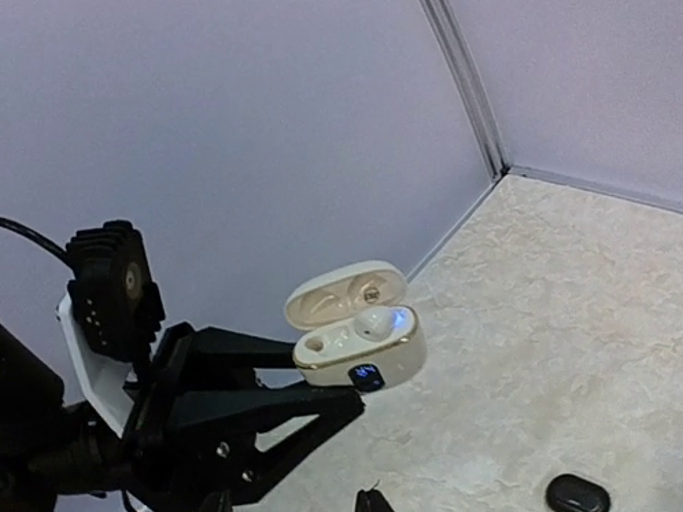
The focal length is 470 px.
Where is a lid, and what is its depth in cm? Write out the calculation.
Pixel: (338, 294)
Edge pixels: (284, 311), (402, 275)
Size in the image = √((402 - 284)² + (311 - 275)²) = 123 px
True size ≈ 5.2 cm
Depth = focal length × true size / size in the image = 470 × 5.2 / 123 = 19.9 cm
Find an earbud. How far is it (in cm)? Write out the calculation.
Pixel: (375, 321)
Edge pixels: (354, 324), (394, 324)
Size in the image = 394 - 354 = 40 px
True size ≈ 1.5 cm
Depth = focal length × true size / size in the image = 470 × 1.5 / 40 = 17.6 cm
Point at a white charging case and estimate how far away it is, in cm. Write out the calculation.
Pixel: (332, 356)
Edge pixels: (294, 348), (414, 312)
Size in the image = √((414 - 294)² + (348 - 312)²) = 125 px
True size ≈ 5.1 cm
Depth = focal length × true size / size in the image = 470 × 5.1 / 125 = 19.2 cm
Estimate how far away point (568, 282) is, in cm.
52.7
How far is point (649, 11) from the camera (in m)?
0.369
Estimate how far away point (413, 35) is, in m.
0.635
